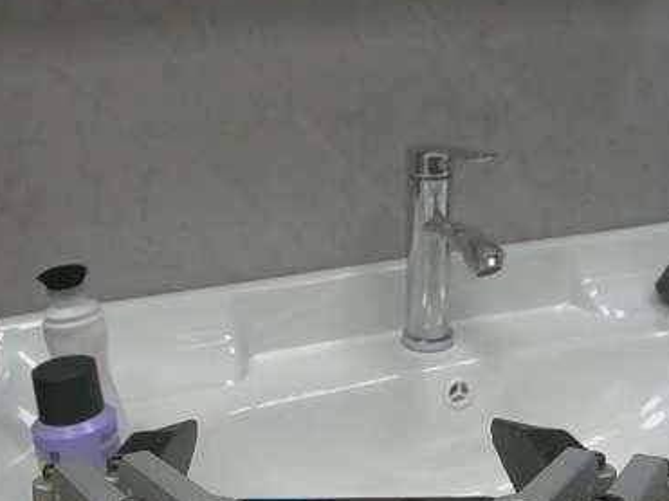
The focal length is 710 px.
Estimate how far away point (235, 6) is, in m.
0.620
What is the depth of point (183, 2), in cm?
60.8
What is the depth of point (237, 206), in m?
0.665
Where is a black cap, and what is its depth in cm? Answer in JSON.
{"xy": [69, 408], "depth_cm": 36.1}
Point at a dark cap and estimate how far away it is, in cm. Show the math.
Pixel: (62, 276)
Edge pixels: (39, 280), (85, 274)
Size in the image = sqrt((85 - 39)^2 + (280 - 274)^2) = 46 px
Physical size ≈ 3.0 cm
Distance from the camera = focal length * physical size / size in the image = 710 * 3.0 / 46 = 46.3 cm
